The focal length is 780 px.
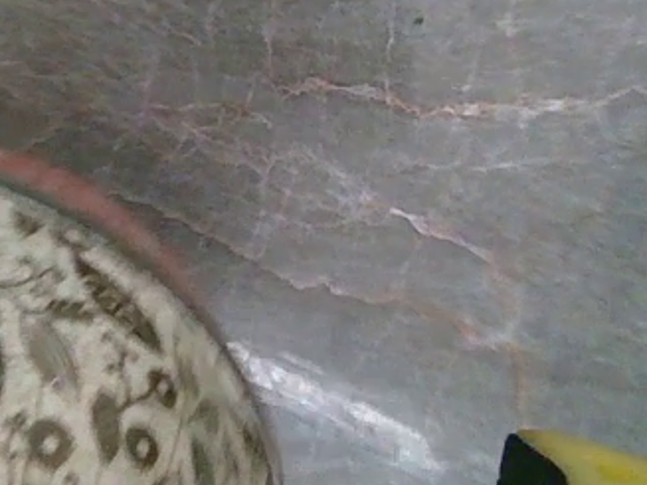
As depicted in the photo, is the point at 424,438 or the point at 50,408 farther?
the point at 424,438

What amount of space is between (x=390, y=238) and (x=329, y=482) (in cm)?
6.7

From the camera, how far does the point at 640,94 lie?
6.23 inches

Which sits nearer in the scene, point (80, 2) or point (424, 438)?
point (80, 2)

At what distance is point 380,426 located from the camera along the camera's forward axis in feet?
0.62

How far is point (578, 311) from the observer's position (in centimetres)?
18.0

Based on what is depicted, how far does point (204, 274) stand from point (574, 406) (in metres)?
0.09

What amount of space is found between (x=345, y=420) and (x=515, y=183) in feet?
0.22

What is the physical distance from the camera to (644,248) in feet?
0.57

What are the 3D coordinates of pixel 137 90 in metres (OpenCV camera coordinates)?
(-0.036, -0.029, 0.146)

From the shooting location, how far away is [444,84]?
0.500 feet

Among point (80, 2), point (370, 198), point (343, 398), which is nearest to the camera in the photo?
point (80, 2)

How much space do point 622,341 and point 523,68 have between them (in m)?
0.07

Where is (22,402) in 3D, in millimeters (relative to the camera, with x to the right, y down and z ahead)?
(-66, 35, 165)

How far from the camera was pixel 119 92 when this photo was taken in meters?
0.14

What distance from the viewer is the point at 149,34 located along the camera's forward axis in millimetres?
141

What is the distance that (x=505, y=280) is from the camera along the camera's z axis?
0.17 meters

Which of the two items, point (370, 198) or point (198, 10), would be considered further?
point (370, 198)

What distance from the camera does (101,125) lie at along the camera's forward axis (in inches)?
5.83

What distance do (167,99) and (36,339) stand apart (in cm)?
6.2

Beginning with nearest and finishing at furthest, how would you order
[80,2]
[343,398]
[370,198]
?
[80,2]
[370,198]
[343,398]

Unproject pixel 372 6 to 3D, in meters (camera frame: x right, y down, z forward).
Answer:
(0.009, -0.043, 0.144)
